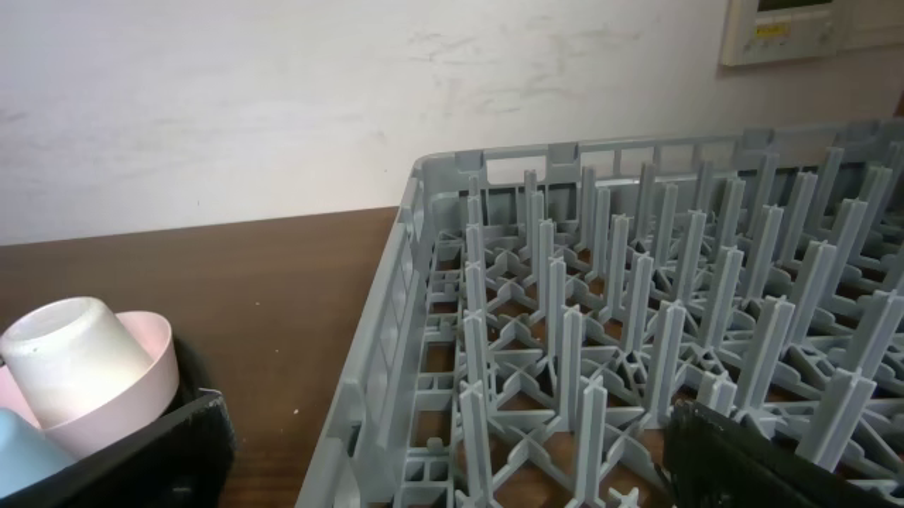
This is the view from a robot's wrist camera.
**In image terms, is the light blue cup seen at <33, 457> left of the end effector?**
Yes

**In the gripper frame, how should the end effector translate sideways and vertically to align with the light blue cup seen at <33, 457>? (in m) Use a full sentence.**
The alignment correction needed for the light blue cup seen at <33, 457> in the tool frame is 0.210 metres to the left and 0.119 metres down.

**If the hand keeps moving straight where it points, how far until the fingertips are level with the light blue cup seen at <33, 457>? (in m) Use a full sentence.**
To be level with the light blue cup seen at <33, 457>, the gripper must still advance 0.093 metres.

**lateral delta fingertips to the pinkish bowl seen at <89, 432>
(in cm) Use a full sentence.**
The TCP must translate sideways to align with the pinkish bowl seen at <89, 432>, by 23.4 centimetres to the left.

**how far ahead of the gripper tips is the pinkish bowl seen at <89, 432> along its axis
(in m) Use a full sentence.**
Ignoring sideways offset, the pinkish bowl seen at <89, 432> is ahead of the fingertips along the gripper's pointing direction by 0.147 metres.

